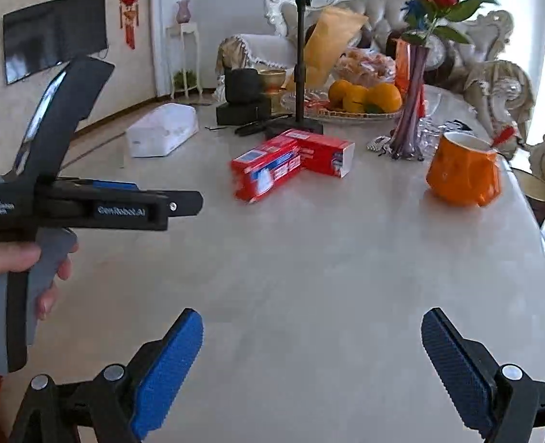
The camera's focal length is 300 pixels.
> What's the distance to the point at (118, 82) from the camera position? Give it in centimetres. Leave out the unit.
282.4
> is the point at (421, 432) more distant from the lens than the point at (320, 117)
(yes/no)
no
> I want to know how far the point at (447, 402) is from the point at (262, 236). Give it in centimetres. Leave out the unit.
22.9
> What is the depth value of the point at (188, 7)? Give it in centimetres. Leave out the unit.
284.7
